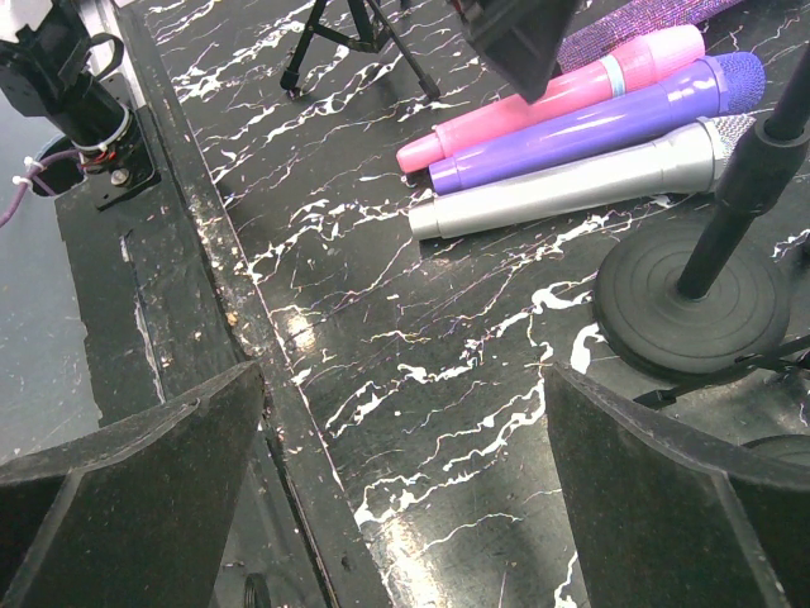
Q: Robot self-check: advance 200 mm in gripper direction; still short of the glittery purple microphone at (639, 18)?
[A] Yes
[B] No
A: [A] Yes
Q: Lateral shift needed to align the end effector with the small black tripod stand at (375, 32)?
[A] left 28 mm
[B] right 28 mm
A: [A] left 28 mm
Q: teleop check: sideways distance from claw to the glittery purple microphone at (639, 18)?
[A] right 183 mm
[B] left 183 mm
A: [A] right 183 mm
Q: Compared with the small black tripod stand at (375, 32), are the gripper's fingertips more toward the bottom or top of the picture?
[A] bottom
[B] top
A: [A] bottom
